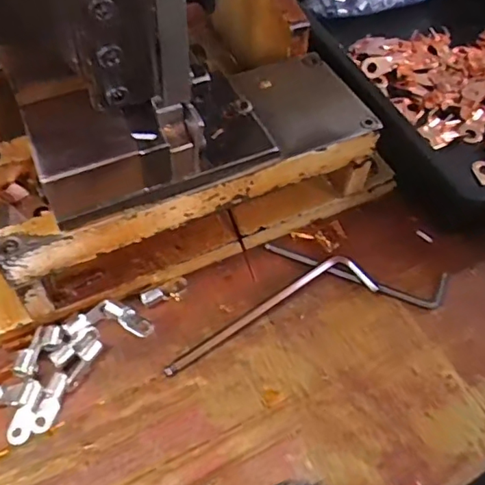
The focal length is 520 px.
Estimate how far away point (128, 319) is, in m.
0.328
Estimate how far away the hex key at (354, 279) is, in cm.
35.2
